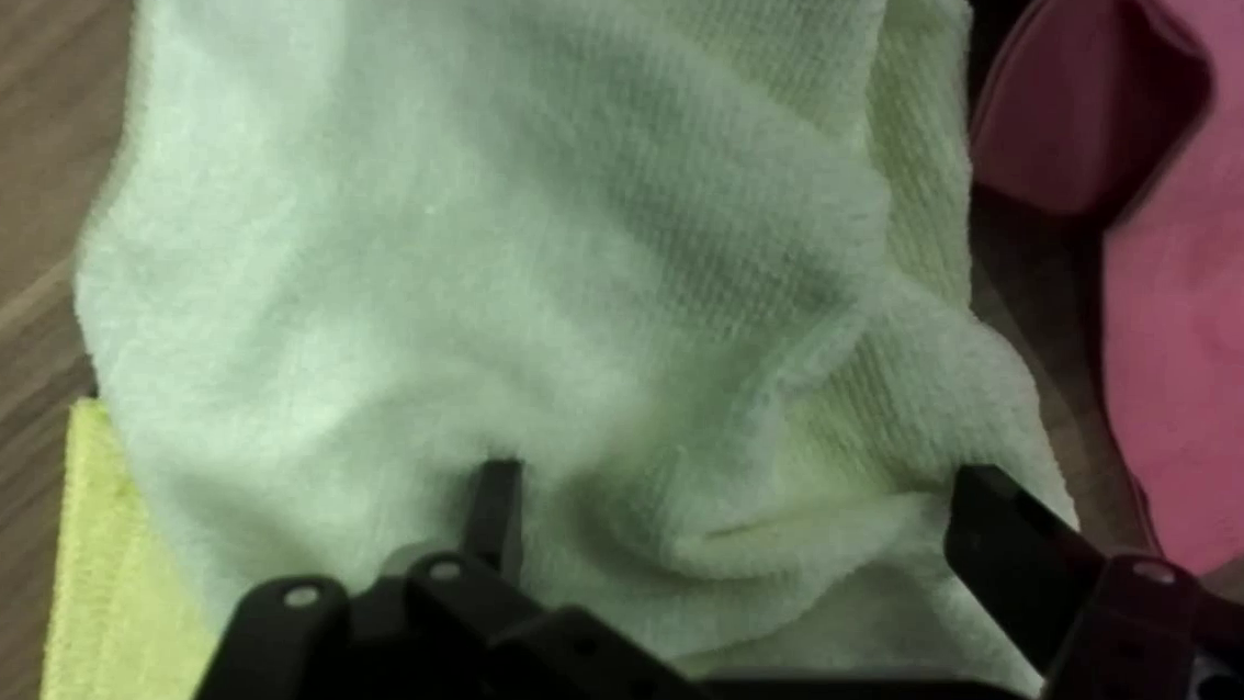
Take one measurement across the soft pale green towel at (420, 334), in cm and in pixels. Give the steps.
Real span ≈ 17.9 cm
Opposite edges: (86, 334), (994, 334)
Apparent span = 994 - 86 = 908 px
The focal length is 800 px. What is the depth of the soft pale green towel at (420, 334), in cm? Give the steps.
Depth = focal length × real span / apparent span = 800 × 17.9 / 908 = 15.8 cm
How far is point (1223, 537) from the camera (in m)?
0.188
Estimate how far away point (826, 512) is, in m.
0.153
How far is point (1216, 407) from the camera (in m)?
0.182
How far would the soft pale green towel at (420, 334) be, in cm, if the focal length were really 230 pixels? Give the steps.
Depth = focal length × real span / apparent span = 230 × 17.9 / 908 = 4.5 cm
